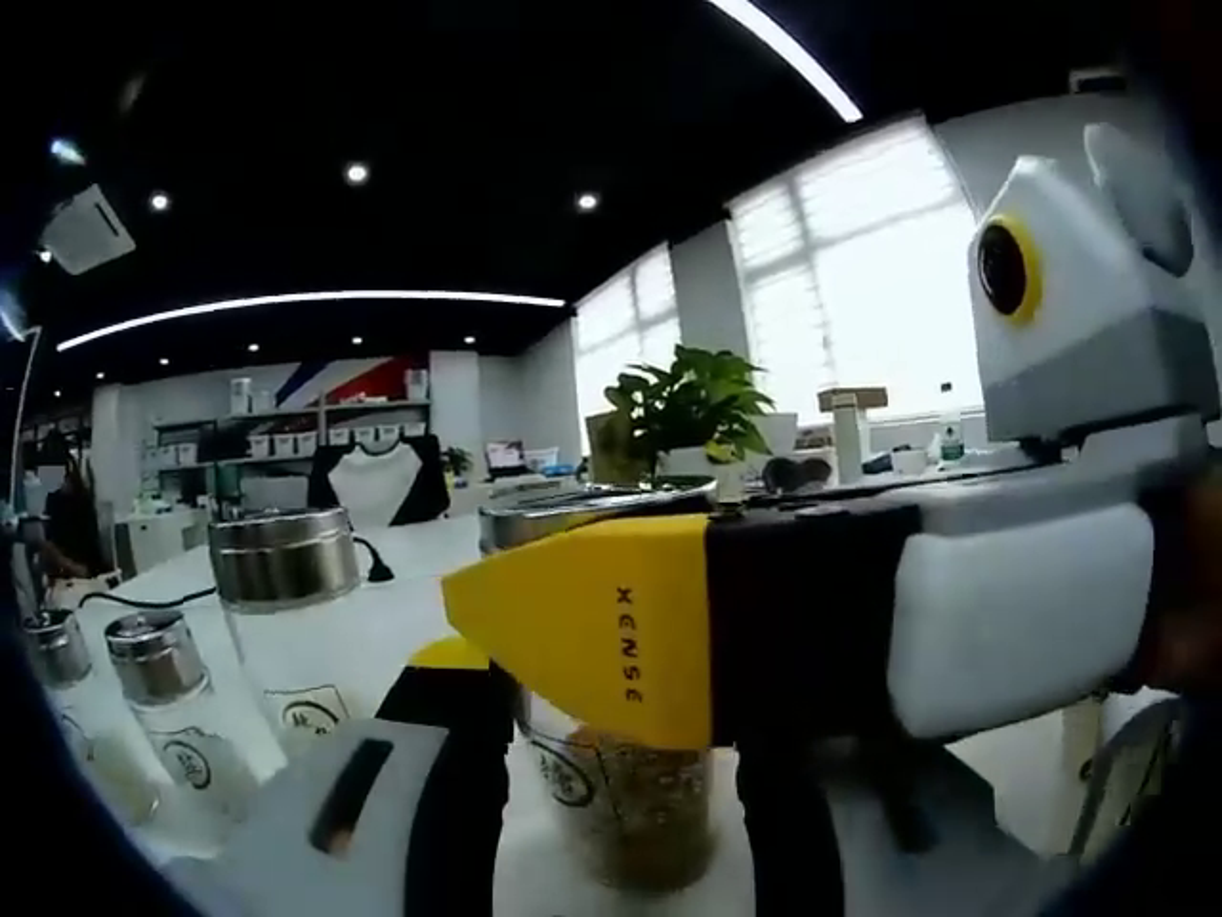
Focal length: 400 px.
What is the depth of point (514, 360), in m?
5.552
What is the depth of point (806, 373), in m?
2.275
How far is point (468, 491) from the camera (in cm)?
270.5
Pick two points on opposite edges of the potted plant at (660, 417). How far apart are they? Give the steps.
Physical size: about 37.4 cm
Endpoints: (607, 434), (757, 389)
Size in pixels = sqrt((757 - 607)^2 + (434 - 389)^2) = 157 px
